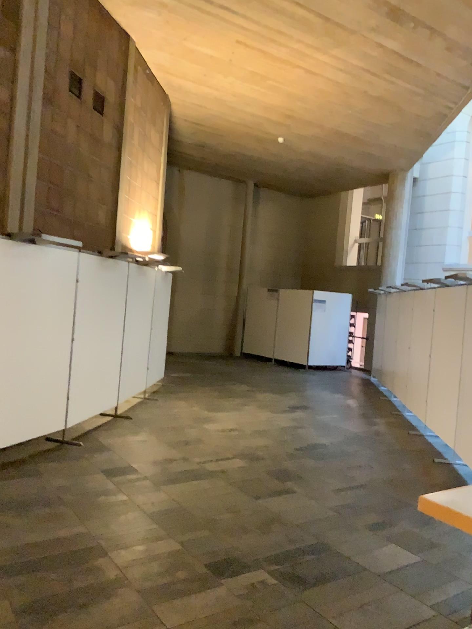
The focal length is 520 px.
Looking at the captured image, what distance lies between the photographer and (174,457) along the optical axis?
485cm

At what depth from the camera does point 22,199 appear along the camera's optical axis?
15.9ft

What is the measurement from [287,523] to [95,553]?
134 centimetres

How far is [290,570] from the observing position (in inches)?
121

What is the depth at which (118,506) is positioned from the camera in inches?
146

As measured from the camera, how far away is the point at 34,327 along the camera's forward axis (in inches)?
188

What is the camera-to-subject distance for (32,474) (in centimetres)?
417

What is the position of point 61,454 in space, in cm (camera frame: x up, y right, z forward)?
(-131, -155, 466)

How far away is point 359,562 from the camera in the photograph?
3221 millimetres

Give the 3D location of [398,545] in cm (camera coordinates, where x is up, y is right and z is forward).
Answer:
(-158, 108, 347)

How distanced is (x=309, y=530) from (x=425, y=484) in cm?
159

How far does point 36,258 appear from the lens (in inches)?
189

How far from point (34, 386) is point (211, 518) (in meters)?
2.16

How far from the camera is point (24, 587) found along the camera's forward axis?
269cm

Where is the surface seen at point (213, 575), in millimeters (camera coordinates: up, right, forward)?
(-1514, -120, 2957)
